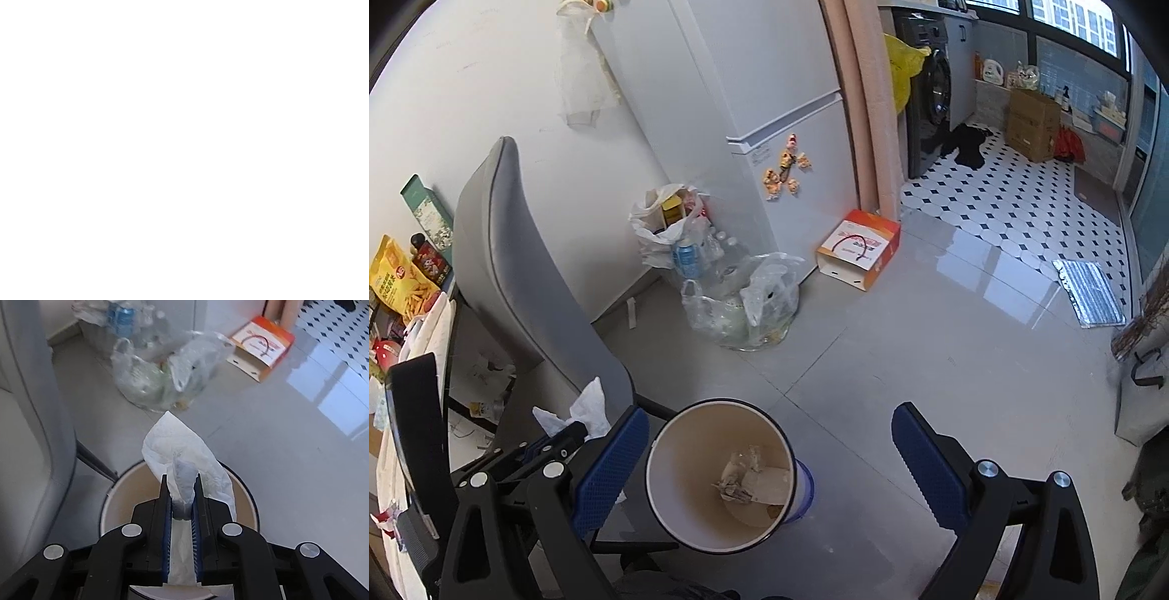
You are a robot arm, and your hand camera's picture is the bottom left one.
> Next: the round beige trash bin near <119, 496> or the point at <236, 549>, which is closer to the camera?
the point at <236, 549>
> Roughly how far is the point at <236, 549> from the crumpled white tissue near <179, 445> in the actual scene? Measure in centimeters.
8.9 cm
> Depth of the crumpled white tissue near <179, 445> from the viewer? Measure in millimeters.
156 mm
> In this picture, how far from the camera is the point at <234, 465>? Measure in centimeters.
85.4 cm
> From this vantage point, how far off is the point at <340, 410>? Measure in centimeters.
96.7 cm
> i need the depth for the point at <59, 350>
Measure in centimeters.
101.7 cm
